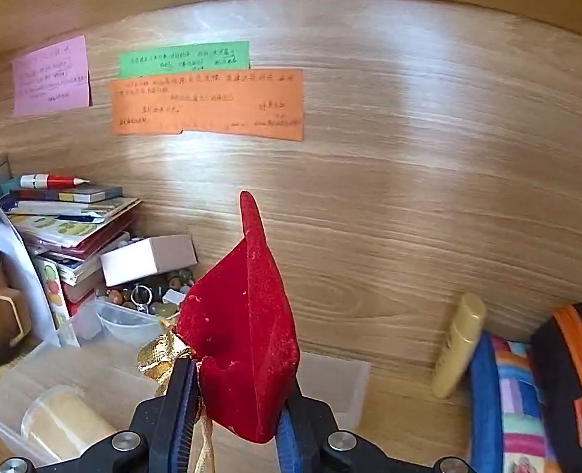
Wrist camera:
viewer distance to pixel [102, 469]: 0.055 m
pixel [166, 97] depth: 0.332 m
pixel [103, 247]–pixel [277, 415] distance: 0.320 m
lens-to-pixel [478, 221] distance: 0.300 m
distance between pixel [187, 174] and pixel [102, 469]: 0.331 m
pixel [205, 162] z distance from camera: 0.351 m
